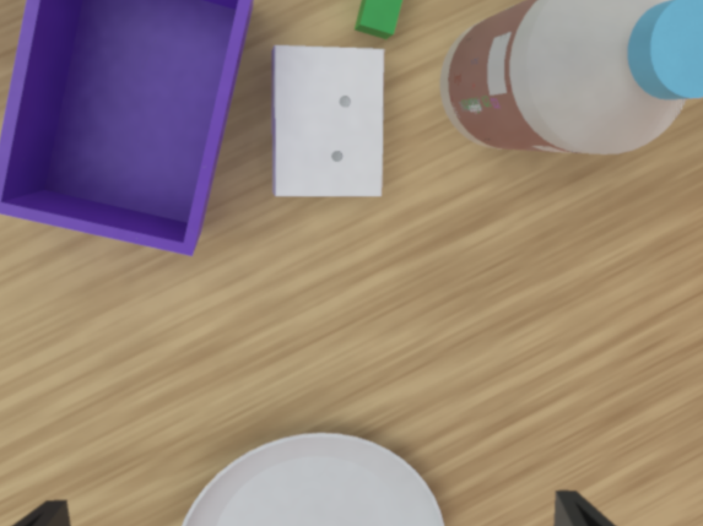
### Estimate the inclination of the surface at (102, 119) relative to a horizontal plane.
0 degrees.

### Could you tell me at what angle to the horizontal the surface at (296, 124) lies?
0 degrees.

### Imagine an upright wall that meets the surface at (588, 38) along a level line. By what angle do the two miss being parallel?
31 degrees.

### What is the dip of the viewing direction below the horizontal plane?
77 degrees.

